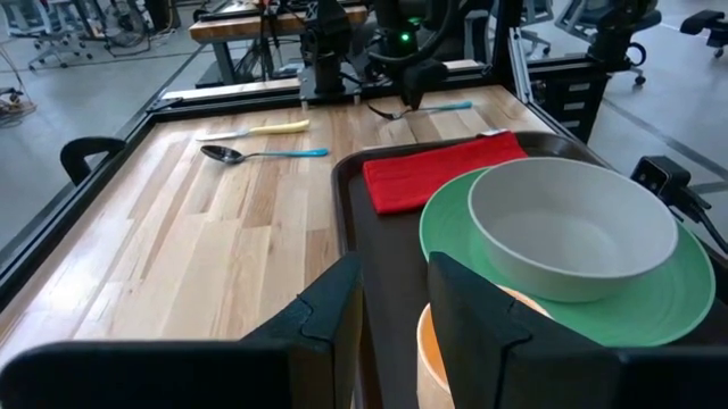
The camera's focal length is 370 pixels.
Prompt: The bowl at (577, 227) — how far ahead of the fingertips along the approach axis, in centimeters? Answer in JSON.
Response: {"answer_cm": 26.7}

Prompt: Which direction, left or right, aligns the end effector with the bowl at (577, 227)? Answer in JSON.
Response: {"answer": "right"}

